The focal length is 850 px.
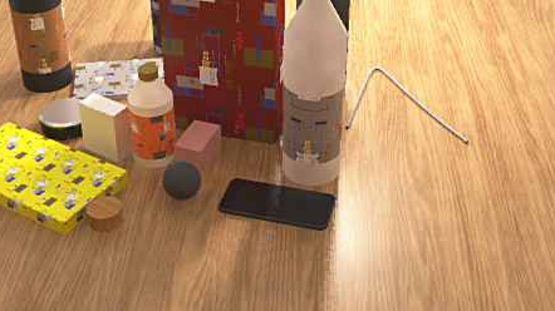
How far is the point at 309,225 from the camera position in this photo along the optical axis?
3.882 feet

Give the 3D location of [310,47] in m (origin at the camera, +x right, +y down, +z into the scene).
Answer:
(0.045, -0.145, 1.130)

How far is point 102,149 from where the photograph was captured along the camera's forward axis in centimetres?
131.4

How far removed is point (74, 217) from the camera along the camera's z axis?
3.865ft

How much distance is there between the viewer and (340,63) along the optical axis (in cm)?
116.2

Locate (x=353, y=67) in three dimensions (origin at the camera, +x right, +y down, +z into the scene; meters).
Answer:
(0.139, -0.162, 1.552)

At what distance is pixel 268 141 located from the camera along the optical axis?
135.0 centimetres

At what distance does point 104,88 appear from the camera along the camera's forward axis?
1.468 m

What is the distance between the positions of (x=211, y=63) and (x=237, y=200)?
220 millimetres

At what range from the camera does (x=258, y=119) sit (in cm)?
133.1

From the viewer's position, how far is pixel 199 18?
4.102 ft

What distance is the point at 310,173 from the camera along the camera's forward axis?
1.253 m

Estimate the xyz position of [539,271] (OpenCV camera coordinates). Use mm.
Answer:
(339, 150, 1126)

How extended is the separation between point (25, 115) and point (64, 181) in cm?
23.7
